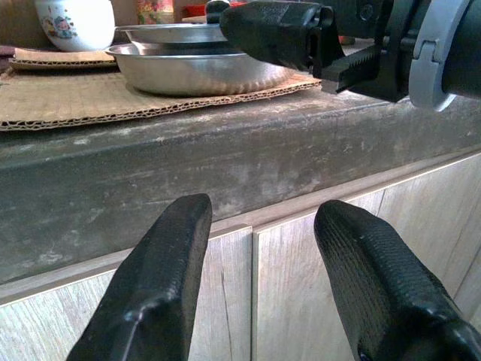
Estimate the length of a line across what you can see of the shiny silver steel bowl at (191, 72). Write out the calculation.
Actual span ≈ 13.3 cm
Opposite edges: (120, 67), (283, 80)
Apparent span = √((283 − 120)² + (80 − 67)²) = 164 px
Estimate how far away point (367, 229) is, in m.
0.075
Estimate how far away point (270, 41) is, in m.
0.160
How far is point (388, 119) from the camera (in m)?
0.268
